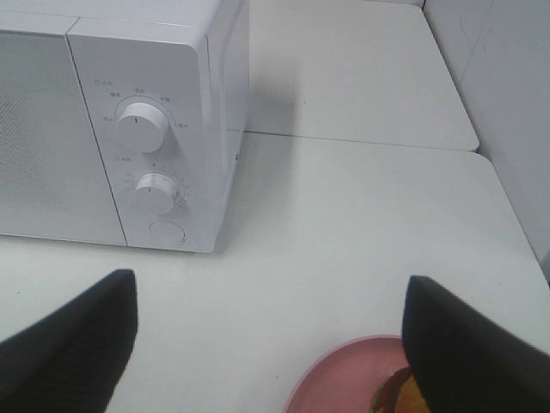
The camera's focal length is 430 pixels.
quick one: x, y, z of the round button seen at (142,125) from the camera in millimetres? axes x right, y down, z forward.
Answer: -102, -50, 328
